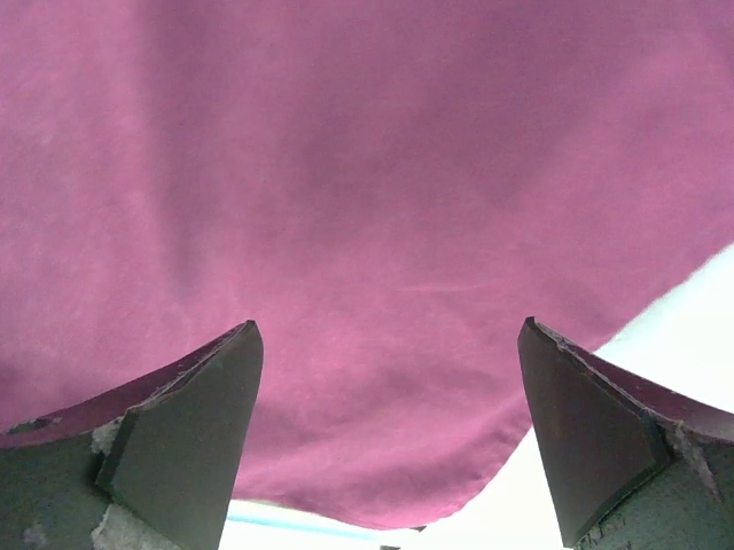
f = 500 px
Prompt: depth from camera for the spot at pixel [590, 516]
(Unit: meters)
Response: 0.094 m

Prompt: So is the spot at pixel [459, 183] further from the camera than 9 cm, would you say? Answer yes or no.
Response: Yes

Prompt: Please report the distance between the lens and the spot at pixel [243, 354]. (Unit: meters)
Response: 0.133 m

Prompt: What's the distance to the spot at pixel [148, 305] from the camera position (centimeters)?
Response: 18.3 cm

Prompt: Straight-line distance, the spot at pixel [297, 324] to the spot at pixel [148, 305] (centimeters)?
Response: 5.5 cm

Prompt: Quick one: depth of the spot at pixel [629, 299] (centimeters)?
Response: 24.2 cm

